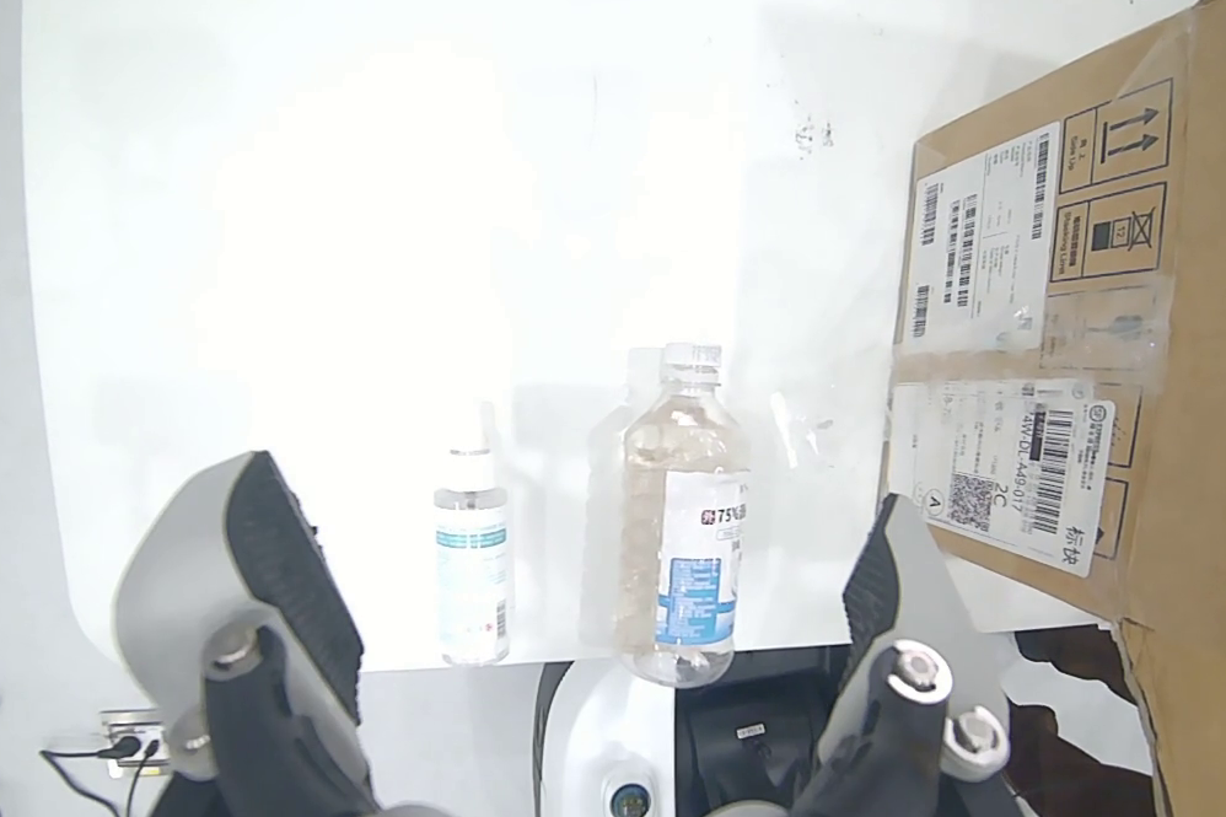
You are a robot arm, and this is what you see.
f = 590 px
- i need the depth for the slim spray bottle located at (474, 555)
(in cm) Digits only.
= 30.3
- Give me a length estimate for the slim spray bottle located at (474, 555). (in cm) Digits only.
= 11.6
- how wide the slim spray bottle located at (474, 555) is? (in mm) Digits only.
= 38
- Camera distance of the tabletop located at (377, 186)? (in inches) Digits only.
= 11.7
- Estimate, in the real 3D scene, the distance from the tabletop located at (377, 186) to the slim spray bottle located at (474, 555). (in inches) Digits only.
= 7.7
